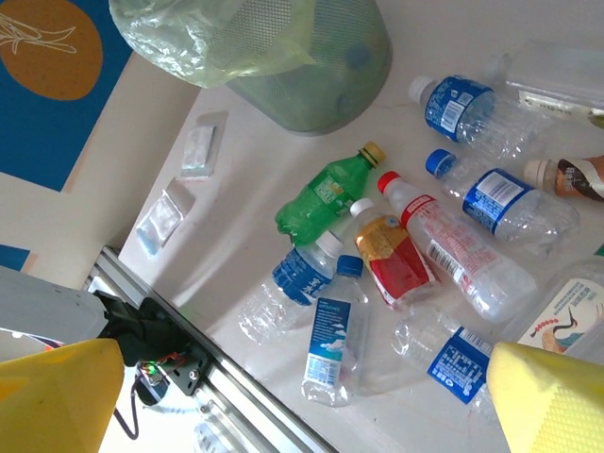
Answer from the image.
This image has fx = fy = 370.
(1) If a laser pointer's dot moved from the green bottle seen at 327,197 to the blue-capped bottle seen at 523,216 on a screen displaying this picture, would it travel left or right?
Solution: right
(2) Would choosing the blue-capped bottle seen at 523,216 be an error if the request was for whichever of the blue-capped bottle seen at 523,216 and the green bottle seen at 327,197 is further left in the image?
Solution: yes
